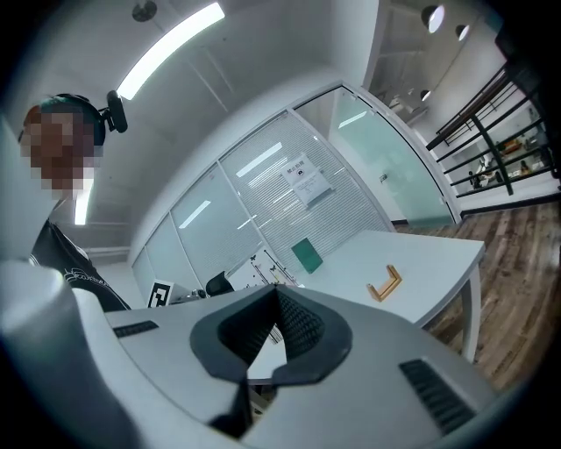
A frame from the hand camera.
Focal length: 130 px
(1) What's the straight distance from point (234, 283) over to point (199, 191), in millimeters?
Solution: 1773 millimeters
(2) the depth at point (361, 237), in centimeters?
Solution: 93.8 centimeters
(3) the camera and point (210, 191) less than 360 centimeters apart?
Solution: yep
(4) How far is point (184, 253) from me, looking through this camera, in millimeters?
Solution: 1606 millimeters
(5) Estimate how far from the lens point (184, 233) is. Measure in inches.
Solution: 63.9 inches
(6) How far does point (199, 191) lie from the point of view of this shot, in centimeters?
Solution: 159.1 centimeters
